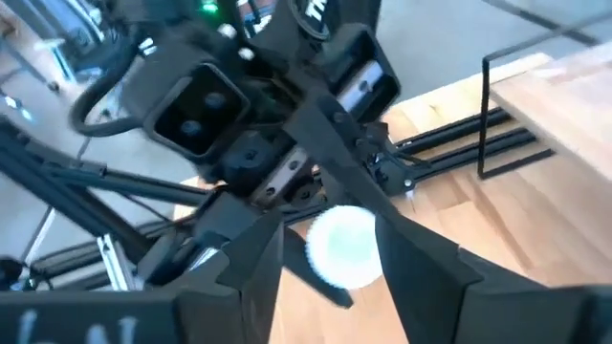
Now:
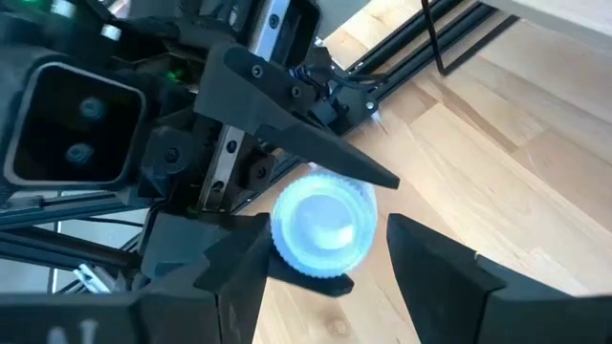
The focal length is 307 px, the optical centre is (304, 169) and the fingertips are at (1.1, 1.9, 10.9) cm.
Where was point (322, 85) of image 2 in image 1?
[372, 154]
